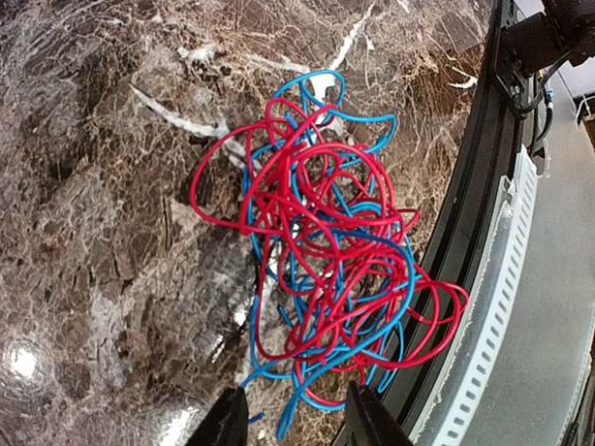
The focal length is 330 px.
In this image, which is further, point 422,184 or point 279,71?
point 422,184

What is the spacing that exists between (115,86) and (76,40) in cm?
3.5

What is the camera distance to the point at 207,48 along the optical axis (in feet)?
0.471

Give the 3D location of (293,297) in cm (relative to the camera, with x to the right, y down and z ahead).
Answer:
(-0.2, 3.4, 14.9)

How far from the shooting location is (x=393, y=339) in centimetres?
17.7

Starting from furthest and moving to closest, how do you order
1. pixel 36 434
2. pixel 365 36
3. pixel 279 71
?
pixel 365 36 > pixel 279 71 > pixel 36 434

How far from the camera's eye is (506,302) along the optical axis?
23.7 centimetres

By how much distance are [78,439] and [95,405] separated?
0.020 m

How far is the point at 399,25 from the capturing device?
0.216 meters

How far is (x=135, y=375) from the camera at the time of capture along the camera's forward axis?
0.373 feet

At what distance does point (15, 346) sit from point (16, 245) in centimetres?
4.0

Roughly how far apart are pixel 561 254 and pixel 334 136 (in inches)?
13.52

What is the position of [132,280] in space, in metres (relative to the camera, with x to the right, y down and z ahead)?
(-0.065, 0.023, 0.119)

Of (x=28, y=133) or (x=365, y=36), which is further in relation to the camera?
(x=365, y=36)

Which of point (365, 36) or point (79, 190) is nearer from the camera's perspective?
point (79, 190)

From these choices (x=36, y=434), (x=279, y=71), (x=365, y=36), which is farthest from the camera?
(x=365, y=36)

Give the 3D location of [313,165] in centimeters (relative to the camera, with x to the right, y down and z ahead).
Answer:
(0.8, -2.8, 16.3)

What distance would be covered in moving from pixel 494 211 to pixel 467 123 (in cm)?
7.5

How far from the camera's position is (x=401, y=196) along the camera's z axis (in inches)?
7.50

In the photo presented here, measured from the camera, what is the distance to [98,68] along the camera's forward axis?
0.118m

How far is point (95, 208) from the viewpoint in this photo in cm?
11.5

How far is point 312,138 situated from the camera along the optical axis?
16.0cm

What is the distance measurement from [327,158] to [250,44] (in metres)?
0.073
